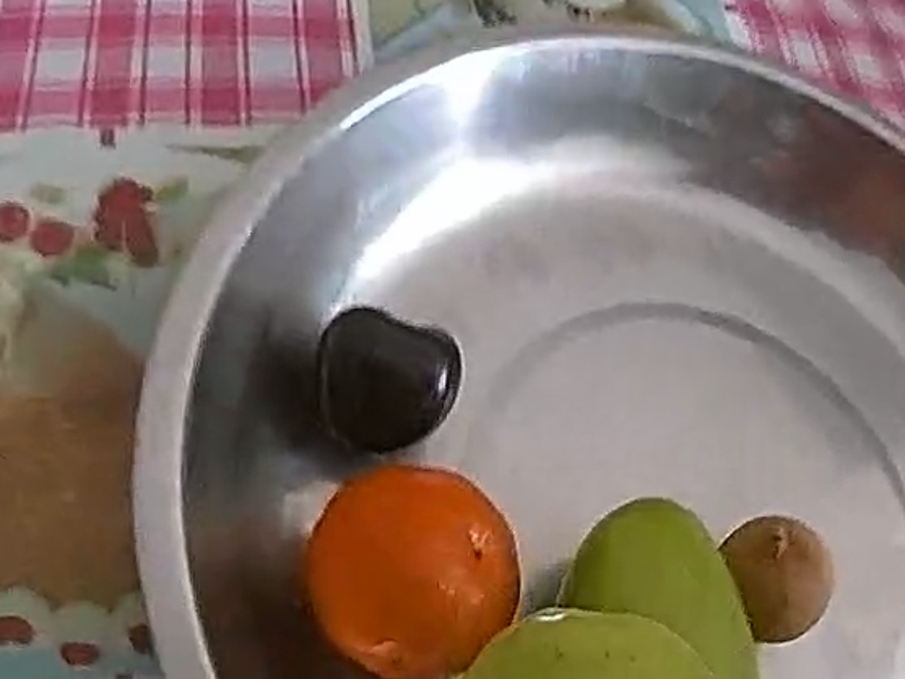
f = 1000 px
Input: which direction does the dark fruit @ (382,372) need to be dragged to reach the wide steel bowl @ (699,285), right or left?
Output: right
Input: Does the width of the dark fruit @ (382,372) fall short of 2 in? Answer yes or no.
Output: yes
